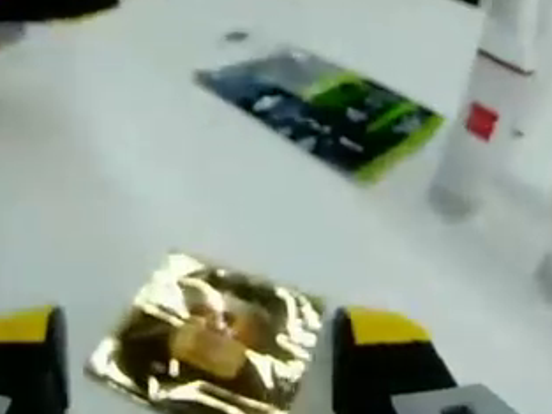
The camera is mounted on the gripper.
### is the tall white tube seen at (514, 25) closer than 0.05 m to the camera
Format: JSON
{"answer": false}

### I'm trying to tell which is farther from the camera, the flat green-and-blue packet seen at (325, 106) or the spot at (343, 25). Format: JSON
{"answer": "spot at (343, 25)"}

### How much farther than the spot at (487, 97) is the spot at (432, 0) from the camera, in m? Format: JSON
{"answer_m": 0.580}

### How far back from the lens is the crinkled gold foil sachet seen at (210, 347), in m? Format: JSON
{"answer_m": 0.123}

